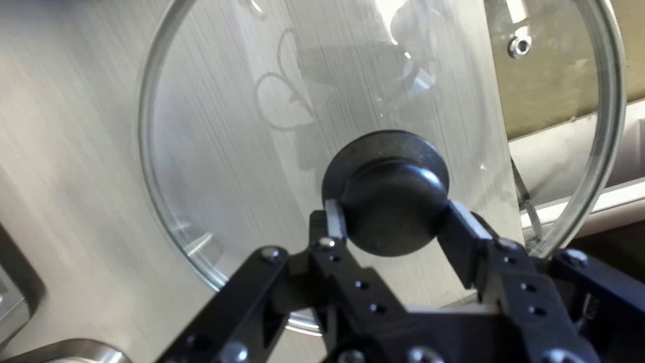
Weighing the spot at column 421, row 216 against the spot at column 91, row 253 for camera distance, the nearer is the spot at column 421, row 216.
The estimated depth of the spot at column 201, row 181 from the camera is 316 mm.
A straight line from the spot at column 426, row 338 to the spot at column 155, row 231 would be 313 mm long.
